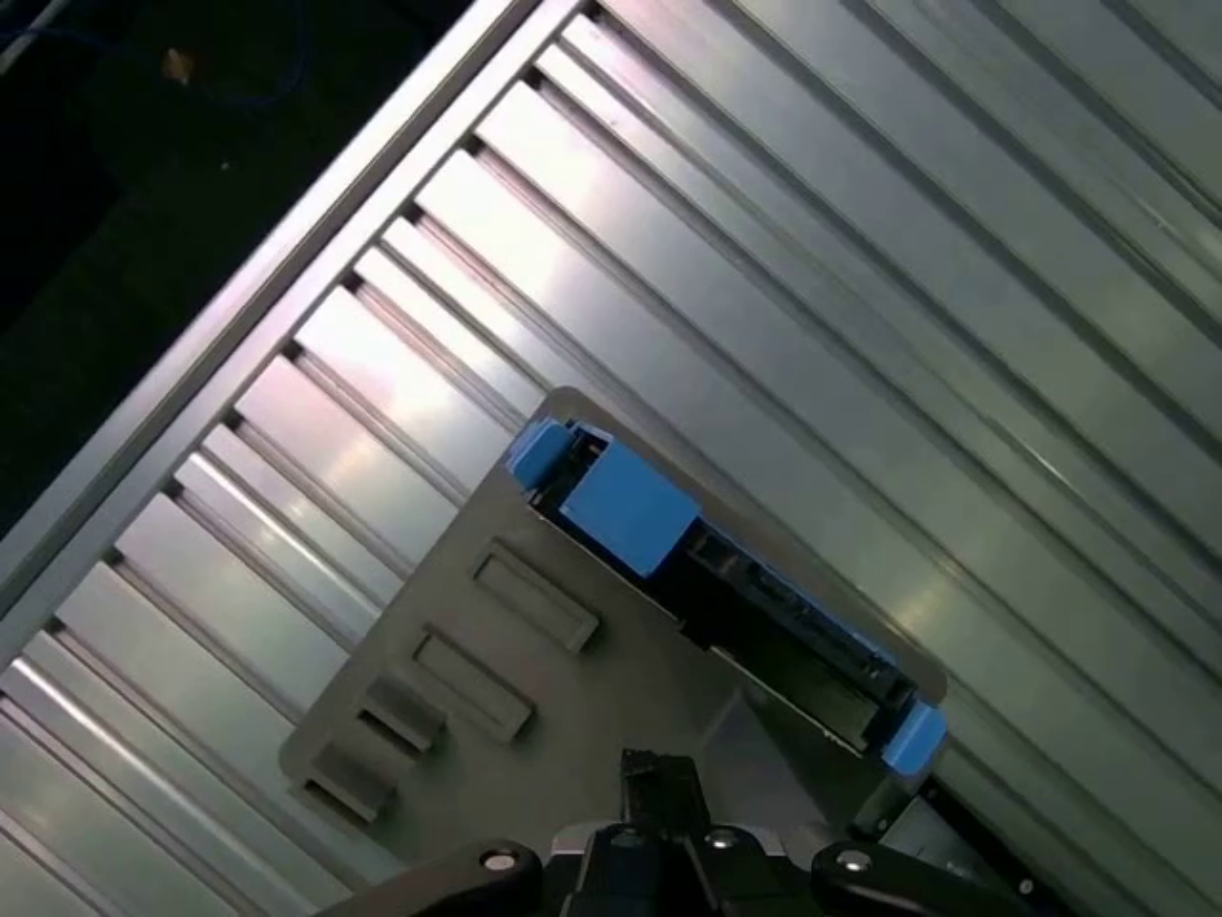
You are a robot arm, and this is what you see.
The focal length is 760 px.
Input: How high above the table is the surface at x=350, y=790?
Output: 2.8 cm
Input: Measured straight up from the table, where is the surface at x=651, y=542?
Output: 16.0 cm
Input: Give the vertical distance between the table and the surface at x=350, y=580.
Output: 0.0 cm
